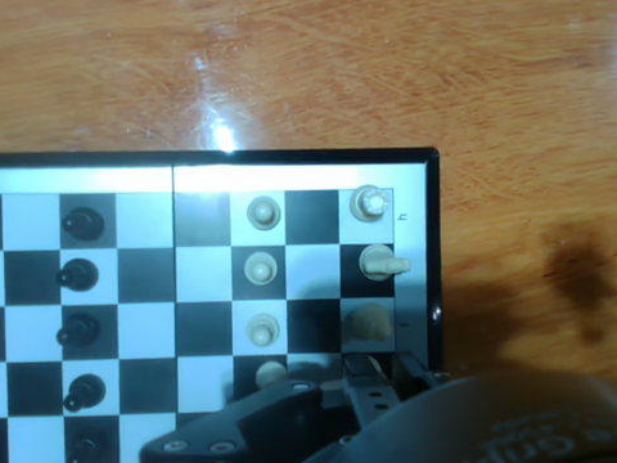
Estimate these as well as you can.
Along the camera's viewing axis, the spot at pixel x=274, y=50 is 9.9 in out.
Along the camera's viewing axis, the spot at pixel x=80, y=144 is 9.7 in out.
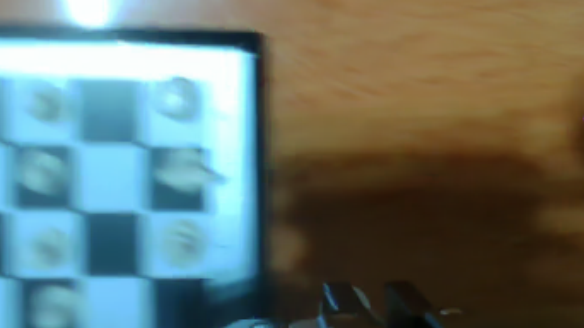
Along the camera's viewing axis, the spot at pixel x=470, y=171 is 11.4 in out.
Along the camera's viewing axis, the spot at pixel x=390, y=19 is 11.0 in out.
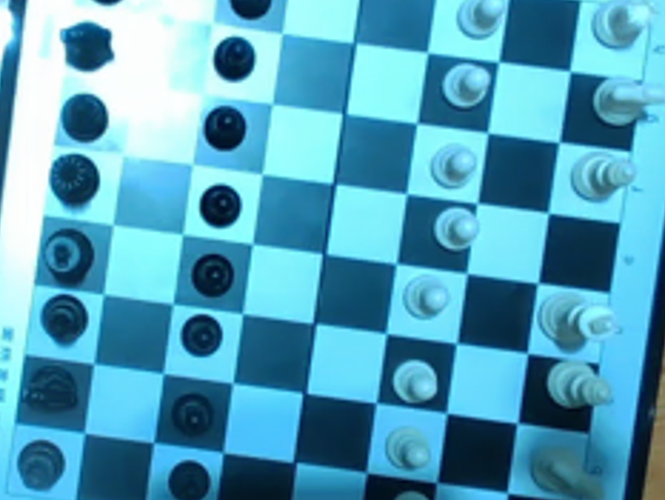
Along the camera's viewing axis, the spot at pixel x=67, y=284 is 15.8 in out.
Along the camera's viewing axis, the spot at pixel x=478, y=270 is 16.6 in out.
